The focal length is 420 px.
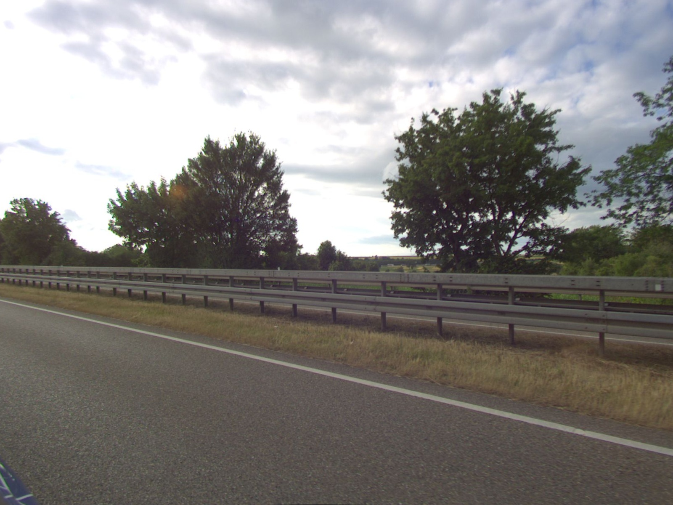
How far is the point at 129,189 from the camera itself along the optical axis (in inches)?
1482

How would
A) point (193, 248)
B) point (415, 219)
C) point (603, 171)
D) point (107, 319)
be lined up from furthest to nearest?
1. point (193, 248)
2. point (415, 219)
3. point (603, 171)
4. point (107, 319)

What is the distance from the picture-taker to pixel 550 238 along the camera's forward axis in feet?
68.9

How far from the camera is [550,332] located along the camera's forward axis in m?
8.30

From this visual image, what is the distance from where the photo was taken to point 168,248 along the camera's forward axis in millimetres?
44080

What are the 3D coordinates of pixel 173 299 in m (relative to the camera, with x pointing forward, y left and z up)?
(15.68, 6.16, -1.70)

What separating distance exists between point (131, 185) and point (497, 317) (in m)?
38.3

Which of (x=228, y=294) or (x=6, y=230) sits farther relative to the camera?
(x=6, y=230)

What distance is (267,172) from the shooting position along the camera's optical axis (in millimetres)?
31751

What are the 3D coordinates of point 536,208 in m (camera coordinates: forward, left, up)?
(19.46, -9.10, 1.94)

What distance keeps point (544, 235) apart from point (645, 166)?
293 inches

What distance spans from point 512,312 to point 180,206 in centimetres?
2982

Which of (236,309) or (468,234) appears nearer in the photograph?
(236,309)

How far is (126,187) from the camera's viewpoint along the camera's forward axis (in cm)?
3720

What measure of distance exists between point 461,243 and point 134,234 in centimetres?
2754

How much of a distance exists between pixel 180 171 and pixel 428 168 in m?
21.9

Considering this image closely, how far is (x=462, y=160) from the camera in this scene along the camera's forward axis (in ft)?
59.2

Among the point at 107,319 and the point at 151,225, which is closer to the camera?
the point at 107,319

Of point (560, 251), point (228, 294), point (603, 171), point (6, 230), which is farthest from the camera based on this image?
point (6, 230)

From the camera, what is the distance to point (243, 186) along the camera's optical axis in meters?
30.0

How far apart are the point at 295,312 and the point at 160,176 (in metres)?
32.5

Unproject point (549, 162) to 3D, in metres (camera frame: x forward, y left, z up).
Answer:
(20.78, -10.38, 4.24)

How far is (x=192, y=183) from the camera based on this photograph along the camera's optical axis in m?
31.4
